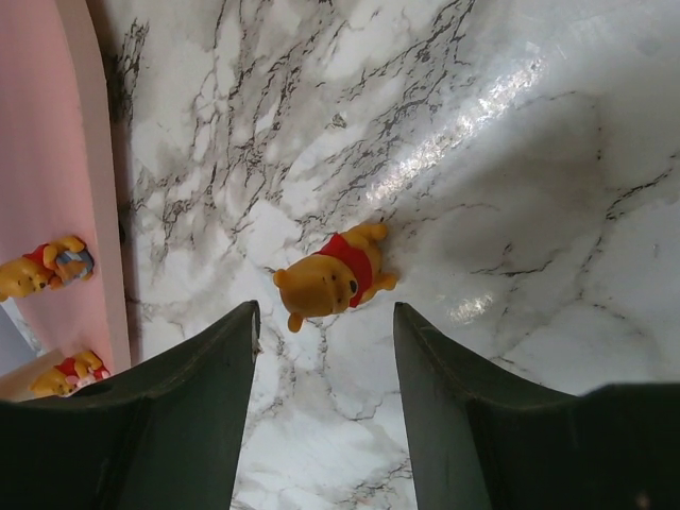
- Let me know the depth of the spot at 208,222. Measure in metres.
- It's about 0.237 metres away.
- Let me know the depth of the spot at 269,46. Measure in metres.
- It's about 0.169 metres away.
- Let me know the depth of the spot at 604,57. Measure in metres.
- It's about 0.112 metres away.
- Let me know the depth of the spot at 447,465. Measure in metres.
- It's about 0.070 metres away.
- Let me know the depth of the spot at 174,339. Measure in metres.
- It's about 0.319 metres away.
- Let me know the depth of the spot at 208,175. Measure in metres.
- It's about 0.221 metres away.
